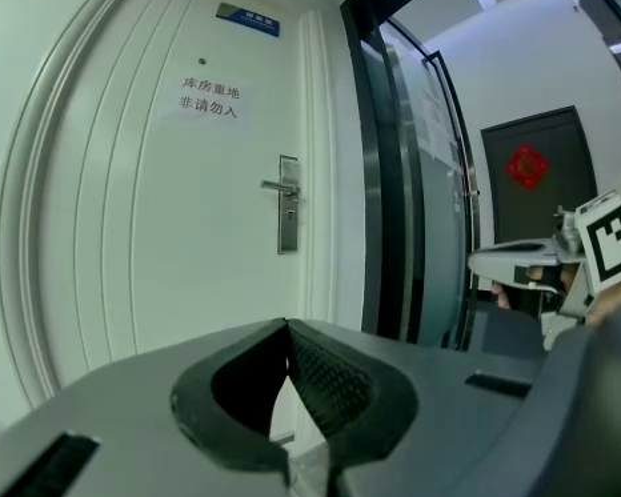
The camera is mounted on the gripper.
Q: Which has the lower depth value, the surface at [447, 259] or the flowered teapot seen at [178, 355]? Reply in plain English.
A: This image doesn't seem to have a flowered teapot in it.
